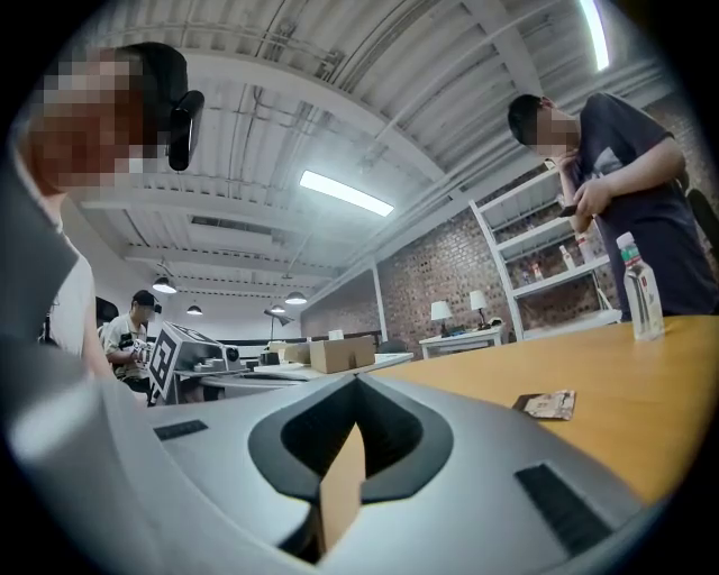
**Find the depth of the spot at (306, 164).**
176.6 centimeters.

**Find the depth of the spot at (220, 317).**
408.7 centimeters.

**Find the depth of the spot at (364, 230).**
323.0 centimeters.

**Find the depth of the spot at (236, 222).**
240.3 centimeters.

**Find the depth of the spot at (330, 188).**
156.8 centimeters.

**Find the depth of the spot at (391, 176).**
209.6 centimeters.

